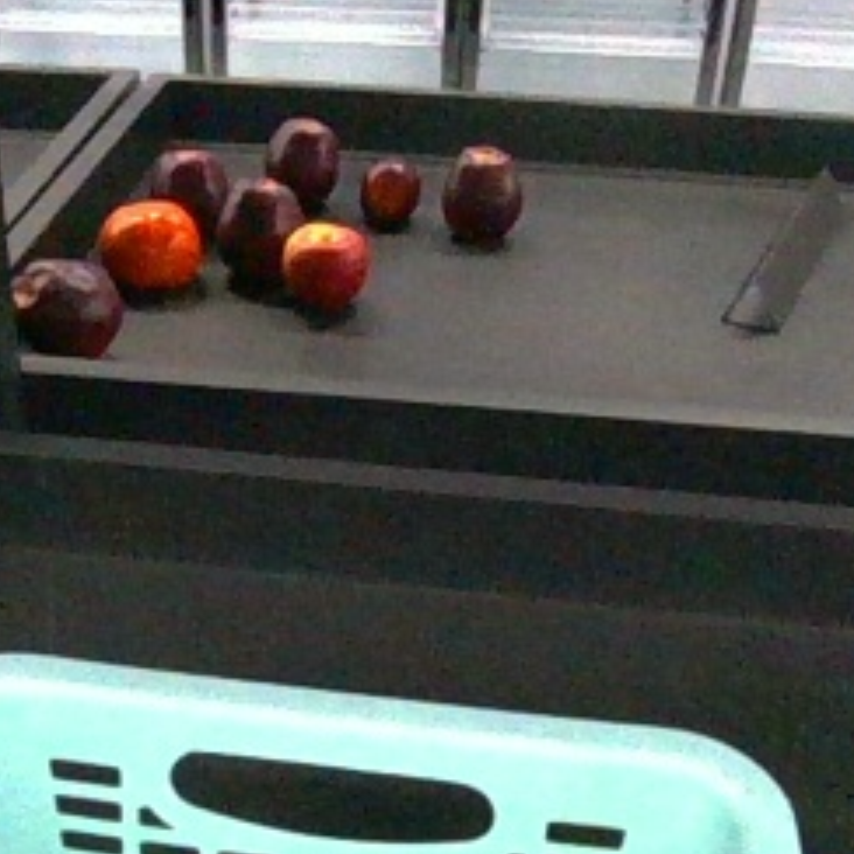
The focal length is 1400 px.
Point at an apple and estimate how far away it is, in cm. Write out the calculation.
Pixel: (327, 253)
Edge pixels: (327, 225), (327, 313)
Span in pixels = 313 − 225 = 88 px
Real span ≈ 7.3 cm
Depth = focal length × real span / span in pixels = 1400 × 7.3 / 88 = 116.1 cm
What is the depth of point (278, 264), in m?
1.222
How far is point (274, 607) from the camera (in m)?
0.821
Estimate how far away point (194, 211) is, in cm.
129.6
